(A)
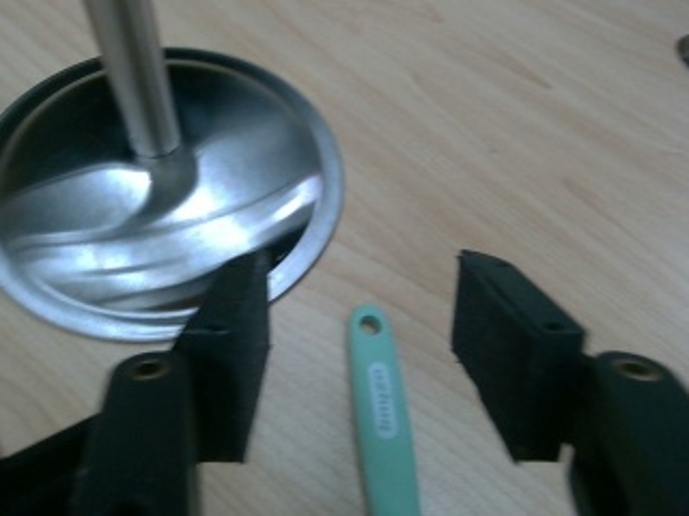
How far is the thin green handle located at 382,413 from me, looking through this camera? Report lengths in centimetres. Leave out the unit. 15.1
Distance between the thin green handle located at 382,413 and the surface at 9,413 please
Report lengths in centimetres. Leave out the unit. 11.6
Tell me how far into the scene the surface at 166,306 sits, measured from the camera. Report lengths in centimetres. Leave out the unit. 16.2
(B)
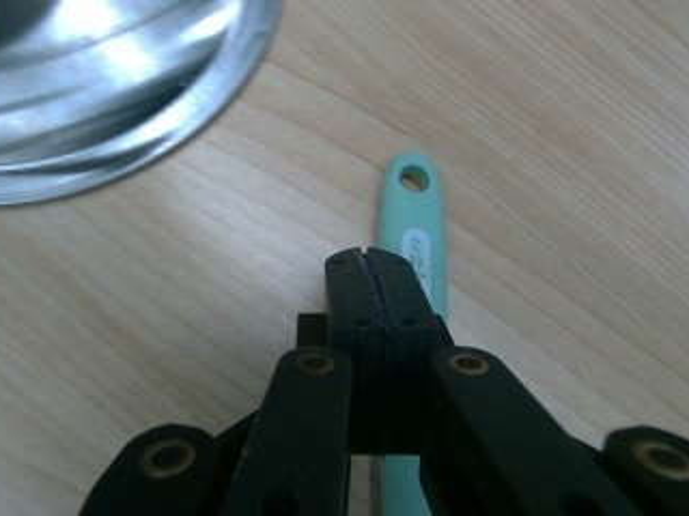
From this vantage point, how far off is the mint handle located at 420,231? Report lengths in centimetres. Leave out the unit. 12.2
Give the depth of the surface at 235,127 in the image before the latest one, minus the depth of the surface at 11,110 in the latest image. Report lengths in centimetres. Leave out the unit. 8.8
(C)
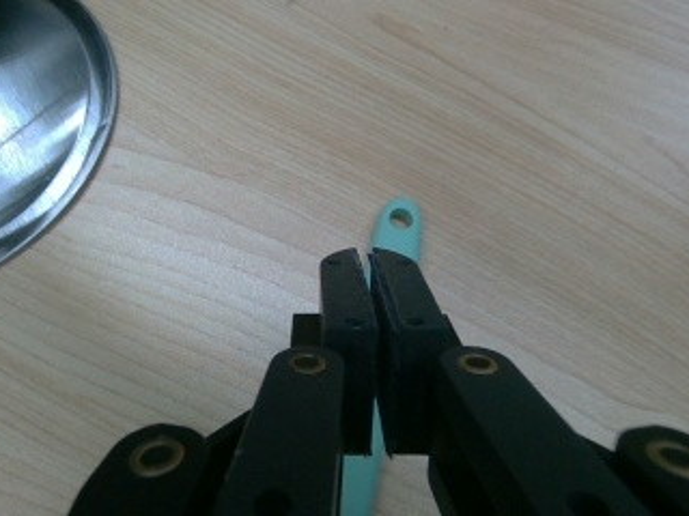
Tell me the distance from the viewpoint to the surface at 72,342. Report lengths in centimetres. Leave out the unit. 14.4
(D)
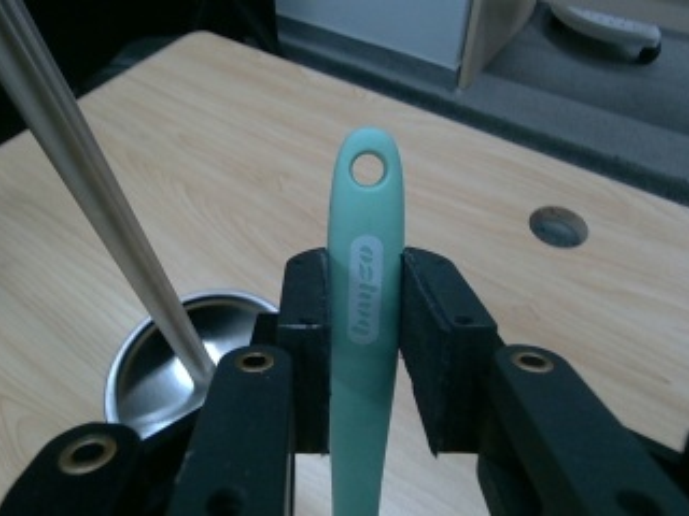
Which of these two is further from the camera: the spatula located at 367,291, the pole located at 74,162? pole
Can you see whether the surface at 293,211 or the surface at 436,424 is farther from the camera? surface at 293,211
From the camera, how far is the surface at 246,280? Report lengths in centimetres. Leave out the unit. 39.0
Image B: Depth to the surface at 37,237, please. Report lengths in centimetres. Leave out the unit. 11.0
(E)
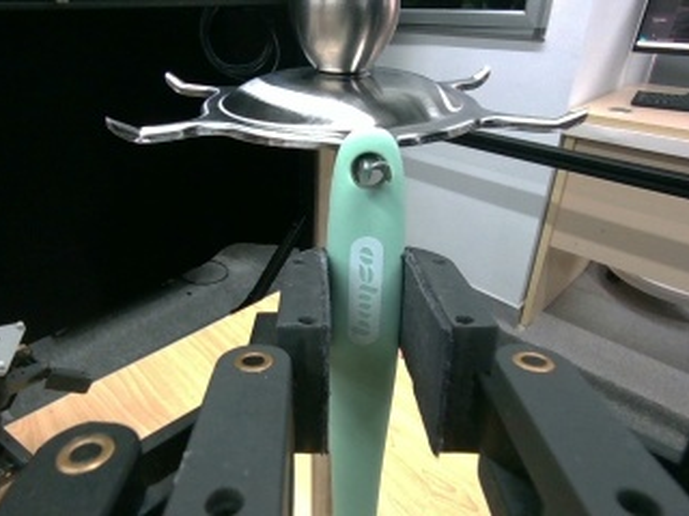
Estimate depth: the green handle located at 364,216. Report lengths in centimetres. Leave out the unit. 9.6
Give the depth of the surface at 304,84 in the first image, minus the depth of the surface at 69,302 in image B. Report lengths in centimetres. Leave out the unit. 11.9
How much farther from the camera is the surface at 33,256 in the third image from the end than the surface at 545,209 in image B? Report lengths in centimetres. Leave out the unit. 2.1
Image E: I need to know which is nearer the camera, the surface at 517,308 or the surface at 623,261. surface at 623,261
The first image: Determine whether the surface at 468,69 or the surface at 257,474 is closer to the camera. surface at 257,474
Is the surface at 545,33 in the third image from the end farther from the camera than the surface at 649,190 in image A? No.
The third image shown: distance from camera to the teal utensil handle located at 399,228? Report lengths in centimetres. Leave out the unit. 16.3
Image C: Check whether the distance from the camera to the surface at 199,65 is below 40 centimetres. Yes.
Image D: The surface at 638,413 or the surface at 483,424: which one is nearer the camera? surface at 483,424
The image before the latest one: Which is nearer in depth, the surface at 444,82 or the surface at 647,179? surface at 647,179
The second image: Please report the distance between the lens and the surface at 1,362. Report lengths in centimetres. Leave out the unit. 10.3
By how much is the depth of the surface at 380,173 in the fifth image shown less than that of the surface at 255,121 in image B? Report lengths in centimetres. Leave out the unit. 2.9
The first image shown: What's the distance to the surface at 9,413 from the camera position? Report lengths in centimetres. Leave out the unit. 13.9
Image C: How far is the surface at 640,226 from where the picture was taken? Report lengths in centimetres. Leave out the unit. 17.1
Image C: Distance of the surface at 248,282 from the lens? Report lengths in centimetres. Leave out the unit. 15.4
